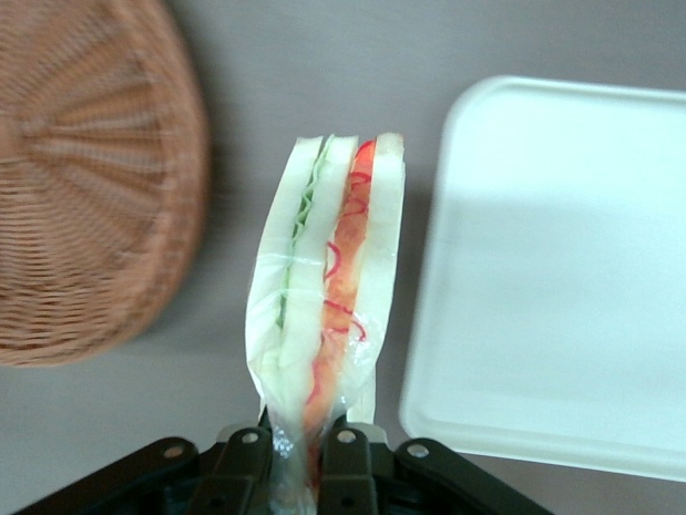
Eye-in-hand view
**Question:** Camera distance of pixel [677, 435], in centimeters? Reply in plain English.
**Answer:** Pixel [677, 435] lies at roughly 31.8cm from the camera.

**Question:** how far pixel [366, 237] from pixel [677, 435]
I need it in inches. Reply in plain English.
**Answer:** Going straight from pixel [366, 237] to pixel [677, 435] covers 12.9in.

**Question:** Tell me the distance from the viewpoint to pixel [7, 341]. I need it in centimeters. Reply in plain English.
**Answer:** The depth of pixel [7, 341] is 28.9cm.

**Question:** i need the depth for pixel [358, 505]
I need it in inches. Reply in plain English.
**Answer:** The z-distance from the camera to pixel [358, 505] is 3.3in.

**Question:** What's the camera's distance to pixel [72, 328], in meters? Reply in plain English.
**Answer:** The camera is separated from pixel [72, 328] by 0.285m.

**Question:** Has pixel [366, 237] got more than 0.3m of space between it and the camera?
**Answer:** no

